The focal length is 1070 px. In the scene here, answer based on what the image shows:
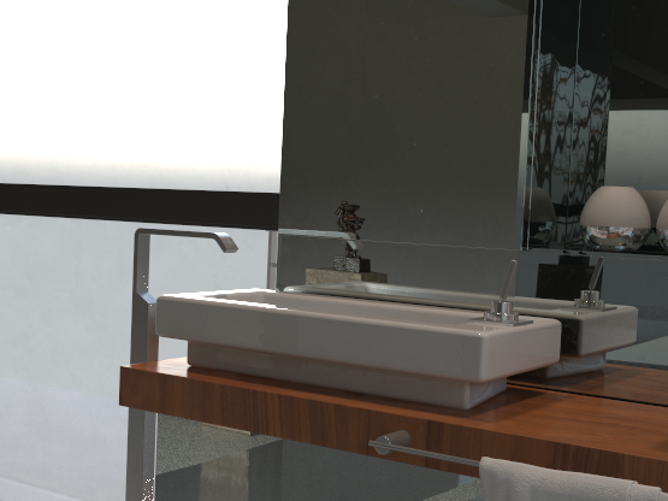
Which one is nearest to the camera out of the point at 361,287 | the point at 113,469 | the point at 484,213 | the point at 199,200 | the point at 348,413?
the point at 348,413

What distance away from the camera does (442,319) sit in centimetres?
217

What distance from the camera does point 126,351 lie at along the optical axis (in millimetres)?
5366

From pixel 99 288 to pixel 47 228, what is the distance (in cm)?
50

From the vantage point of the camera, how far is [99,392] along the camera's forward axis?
5349 millimetres

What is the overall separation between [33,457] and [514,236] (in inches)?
281

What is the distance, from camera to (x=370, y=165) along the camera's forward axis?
238 cm

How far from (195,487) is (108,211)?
106 centimetres

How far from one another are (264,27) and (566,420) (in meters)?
3.69

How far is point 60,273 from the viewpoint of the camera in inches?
218

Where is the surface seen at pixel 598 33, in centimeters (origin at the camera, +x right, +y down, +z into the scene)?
(57, -47, 234)

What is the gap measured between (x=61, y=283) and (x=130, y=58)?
4.05 feet

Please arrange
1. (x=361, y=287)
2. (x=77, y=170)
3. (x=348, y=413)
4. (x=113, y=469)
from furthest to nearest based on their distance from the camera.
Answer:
1. (x=113, y=469)
2. (x=77, y=170)
3. (x=361, y=287)
4. (x=348, y=413)

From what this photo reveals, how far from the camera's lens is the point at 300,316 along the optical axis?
6.60 feet

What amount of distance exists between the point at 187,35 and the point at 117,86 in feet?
1.71

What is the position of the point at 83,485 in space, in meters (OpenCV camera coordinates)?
(-1.90, 1.79, 7.98)

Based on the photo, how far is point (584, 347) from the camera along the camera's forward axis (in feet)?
7.01

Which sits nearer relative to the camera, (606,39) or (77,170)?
(606,39)

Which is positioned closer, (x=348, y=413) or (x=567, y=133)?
(x=348, y=413)

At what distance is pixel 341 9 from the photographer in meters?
2.43

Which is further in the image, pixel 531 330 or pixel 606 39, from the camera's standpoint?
pixel 606 39

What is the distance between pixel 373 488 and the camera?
192 cm

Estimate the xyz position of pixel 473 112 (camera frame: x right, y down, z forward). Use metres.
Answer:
(0.29, -0.29, 2.24)
